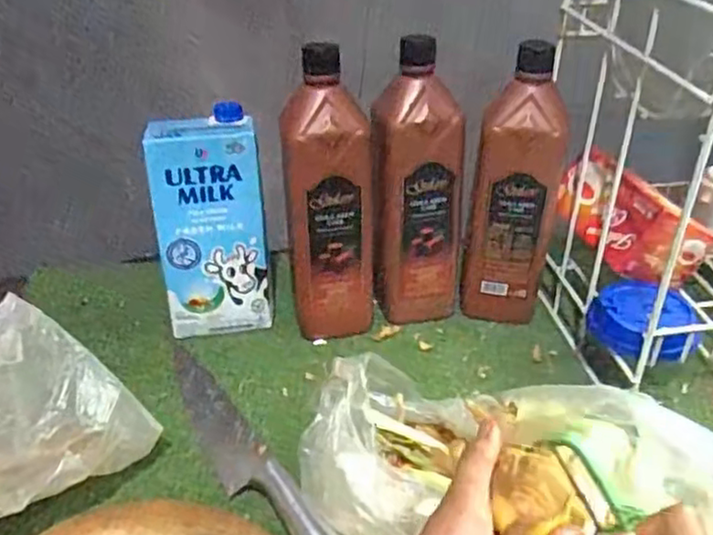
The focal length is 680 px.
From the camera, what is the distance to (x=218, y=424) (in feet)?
1.763

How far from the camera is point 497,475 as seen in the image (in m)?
0.367

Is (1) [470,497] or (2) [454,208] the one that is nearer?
(1) [470,497]

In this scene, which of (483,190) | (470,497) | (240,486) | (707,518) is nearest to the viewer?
(470,497)

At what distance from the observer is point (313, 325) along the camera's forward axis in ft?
2.064

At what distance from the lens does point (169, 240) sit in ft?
1.945

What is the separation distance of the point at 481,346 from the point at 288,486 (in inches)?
10.05

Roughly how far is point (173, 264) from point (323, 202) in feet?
0.491

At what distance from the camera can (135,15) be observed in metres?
1.113

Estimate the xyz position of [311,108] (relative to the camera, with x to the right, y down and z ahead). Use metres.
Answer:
(-0.036, -0.127, 0.540)

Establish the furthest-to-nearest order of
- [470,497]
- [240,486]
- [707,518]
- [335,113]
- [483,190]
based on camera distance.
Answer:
[483,190]
[335,113]
[240,486]
[707,518]
[470,497]

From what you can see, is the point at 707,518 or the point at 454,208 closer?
the point at 707,518

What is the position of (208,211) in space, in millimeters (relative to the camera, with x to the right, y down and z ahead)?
(-129, -49, 589)

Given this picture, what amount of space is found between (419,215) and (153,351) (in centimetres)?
27.6

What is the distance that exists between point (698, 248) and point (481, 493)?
1.162 feet

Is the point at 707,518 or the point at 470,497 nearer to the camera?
the point at 470,497

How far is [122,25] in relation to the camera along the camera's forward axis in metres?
1.116

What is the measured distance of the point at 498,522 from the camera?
0.353 m

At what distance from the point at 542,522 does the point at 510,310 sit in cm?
33.0

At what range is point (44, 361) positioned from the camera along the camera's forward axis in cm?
43.1

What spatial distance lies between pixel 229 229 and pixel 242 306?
0.259ft

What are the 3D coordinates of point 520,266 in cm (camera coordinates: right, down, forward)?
(15.2, -0.1, 62.9)

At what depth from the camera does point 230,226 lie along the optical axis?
599 mm
